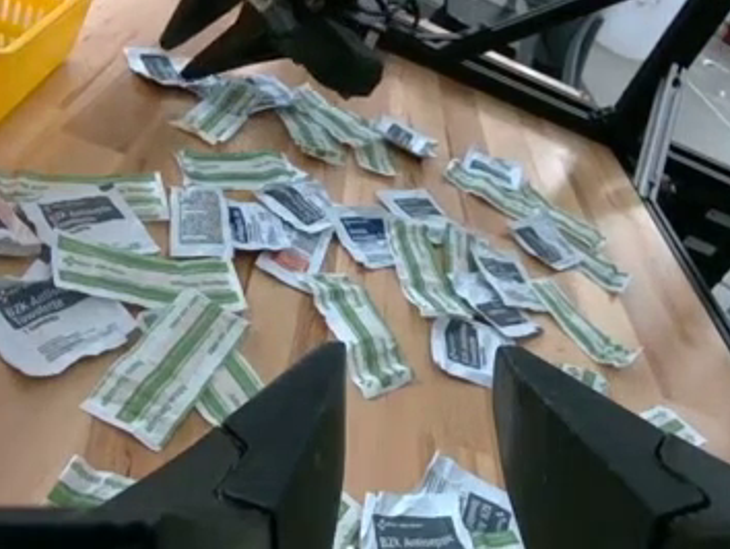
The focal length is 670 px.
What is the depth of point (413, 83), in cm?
69.5
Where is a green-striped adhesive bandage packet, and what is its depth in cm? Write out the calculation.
Position in the image: (145, 395)
Edges: (137, 345), (201, 393)
Size in the image = √((201 − 137)² + (393 − 345)²) = 80 px
Actual size ≈ 3.5 cm
Depth = focal length × actual size ÷ size in the image = 670 × 3.5 ÷ 80 = 29.3 cm
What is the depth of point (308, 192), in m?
0.43
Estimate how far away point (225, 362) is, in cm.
29.9
